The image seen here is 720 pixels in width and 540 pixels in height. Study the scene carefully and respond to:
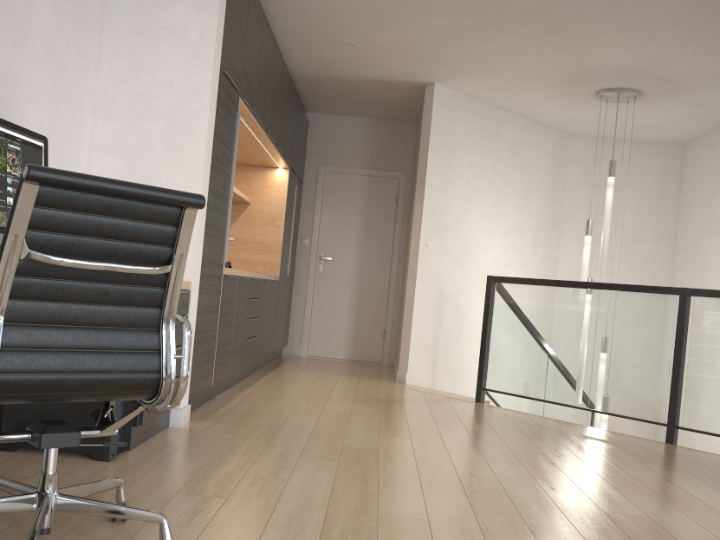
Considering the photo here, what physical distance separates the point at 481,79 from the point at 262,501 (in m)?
4.87

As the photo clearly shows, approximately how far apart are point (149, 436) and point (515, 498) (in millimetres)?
1685

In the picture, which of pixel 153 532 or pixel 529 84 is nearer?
pixel 153 532

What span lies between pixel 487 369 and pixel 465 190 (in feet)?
6.49

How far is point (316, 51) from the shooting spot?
633cm

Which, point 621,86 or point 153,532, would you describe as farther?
point 621,86

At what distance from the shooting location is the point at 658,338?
5.06 meters

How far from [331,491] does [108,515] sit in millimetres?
1109

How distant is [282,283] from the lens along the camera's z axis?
7515 millimetres

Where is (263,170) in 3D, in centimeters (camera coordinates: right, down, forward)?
(-91, -95, 732)

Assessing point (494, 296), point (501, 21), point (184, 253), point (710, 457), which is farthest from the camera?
point (494, 296)

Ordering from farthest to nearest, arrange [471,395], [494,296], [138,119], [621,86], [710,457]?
[471,395]
[621,86]
[494,296]
[710,457]
[138,119]

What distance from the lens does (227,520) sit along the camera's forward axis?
2.46 metres

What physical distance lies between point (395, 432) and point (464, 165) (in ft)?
11.6

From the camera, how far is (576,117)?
7.69 m

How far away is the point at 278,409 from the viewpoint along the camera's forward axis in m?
4.76

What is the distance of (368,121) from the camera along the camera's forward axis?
8539mm

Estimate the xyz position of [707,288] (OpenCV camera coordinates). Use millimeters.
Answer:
(3344, 177, 7455)

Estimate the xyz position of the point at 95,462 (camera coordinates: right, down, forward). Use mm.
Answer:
(-1056, 769, 3034)

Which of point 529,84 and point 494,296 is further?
point 529,84

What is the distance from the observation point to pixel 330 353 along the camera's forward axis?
8.47 meters

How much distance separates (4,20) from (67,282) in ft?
5.44

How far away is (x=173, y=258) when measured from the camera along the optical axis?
2025 millimetres
